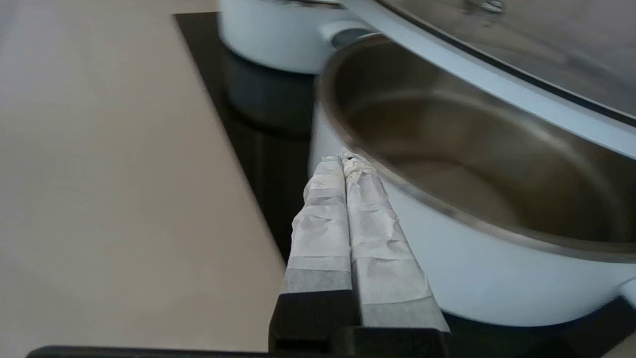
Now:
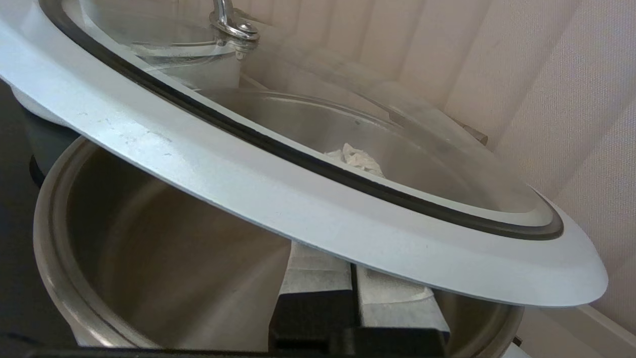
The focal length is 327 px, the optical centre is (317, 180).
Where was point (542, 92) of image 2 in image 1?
out of view
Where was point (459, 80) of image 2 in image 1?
out of view
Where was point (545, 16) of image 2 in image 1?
out of view
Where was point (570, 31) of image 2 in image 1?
out of view
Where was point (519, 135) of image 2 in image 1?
out of view
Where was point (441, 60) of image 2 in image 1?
out of view
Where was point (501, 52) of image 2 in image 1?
out of view
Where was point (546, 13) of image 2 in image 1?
out of view
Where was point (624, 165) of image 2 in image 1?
out of view
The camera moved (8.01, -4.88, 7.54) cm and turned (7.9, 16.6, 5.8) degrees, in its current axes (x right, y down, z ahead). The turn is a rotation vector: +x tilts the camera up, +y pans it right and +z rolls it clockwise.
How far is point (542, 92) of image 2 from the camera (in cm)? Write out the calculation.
Same point in image 1: out of view, so can't triangulate
Depth by eye ≈ 31.4 cm
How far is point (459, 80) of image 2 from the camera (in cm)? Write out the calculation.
Same point in image 1: out of view, so can't triangulate
Depth by eye ≈ 36.7 cm
